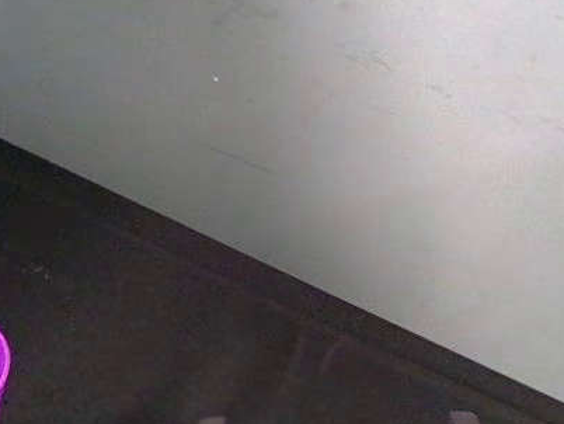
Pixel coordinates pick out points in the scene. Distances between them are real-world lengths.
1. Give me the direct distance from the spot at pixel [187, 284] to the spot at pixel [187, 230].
approx. 2.7 inches
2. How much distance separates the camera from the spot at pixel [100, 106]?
approx. 30.9 inches
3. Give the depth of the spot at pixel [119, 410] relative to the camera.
approx. 10.8 inches
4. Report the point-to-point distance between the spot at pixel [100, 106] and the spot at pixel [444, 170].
approx. 18.8 inches
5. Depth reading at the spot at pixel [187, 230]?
approx. 17.0 inches
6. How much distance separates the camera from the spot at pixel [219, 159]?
approx. 29.4 inches
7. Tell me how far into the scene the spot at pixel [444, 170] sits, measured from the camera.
approx. 25.6 inches
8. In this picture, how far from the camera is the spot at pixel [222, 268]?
approx. 15.7 inches
